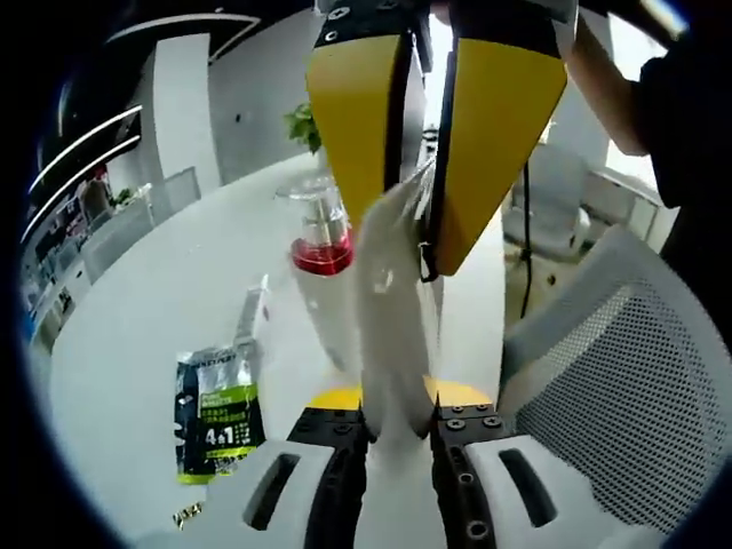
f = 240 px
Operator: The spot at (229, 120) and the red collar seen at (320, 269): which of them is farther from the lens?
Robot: The spot at (229, 120).
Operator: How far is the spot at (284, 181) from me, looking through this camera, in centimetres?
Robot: 76 centimetres.
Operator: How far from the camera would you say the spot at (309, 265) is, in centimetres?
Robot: 13 centimetres.
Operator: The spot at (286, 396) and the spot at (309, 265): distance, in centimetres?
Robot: 14 centimetres.
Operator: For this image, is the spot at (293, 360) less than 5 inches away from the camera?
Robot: No.
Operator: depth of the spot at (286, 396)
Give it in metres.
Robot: 0.19 metres.
